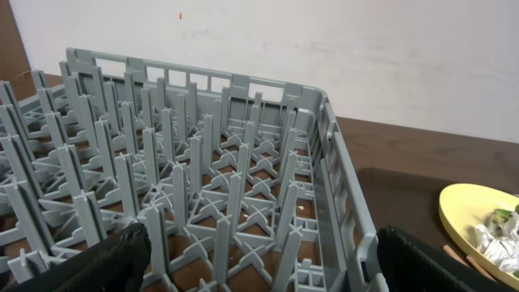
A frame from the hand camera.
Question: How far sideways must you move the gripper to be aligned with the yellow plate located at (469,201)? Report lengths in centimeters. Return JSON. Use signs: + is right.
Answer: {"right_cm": 31.0}

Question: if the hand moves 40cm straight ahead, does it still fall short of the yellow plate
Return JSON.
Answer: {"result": false}

